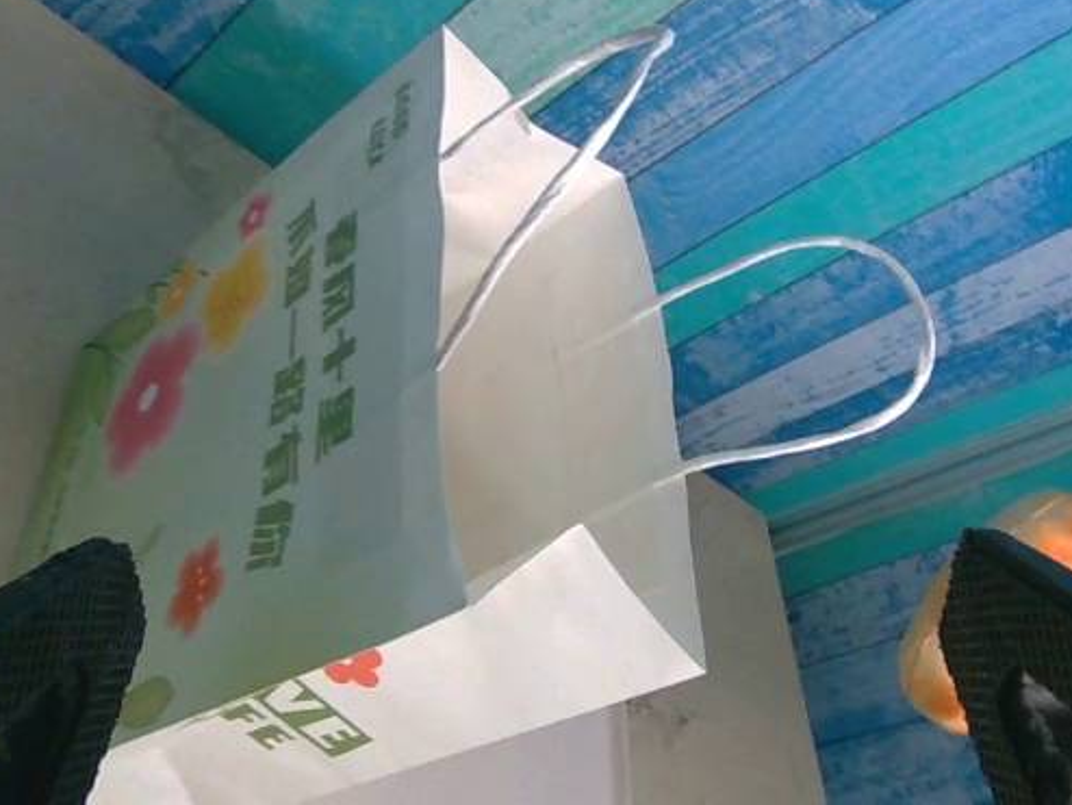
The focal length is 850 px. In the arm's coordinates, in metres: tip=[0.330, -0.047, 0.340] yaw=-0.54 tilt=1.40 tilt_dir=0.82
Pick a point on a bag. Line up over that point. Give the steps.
Bag: pixel (374, 437)
Spot straight below the gripper: below the picture
Error right in the picture ≈ 0.040 m
Error up in the picture ≈ 0.089 m
Picture right, in the arm's axes = (cos(yaw), sin(yaw)) = (cos(-0.54), sin(-0.54)) = (0.858, -0.514)
Picture up, in the arm's axes = (-sin(yaw), cos(yaw)) = (0.514, 0.858)
Move = error right × picture right + error up × picture up = 0.040 × (0.858, -0.514) + 0.089 × (0.514, 0.858) = (0.080, 0.056) m
New position = tip + move = (0.330, -0.047) + (0.080, 0.056) = (0.410, 0.009) m
Length of the move = √(0.080² + 0.056²) = 0.098 m
Lined up before moving (within 0.02 m)? 0.098 ≥ 0.02, so no
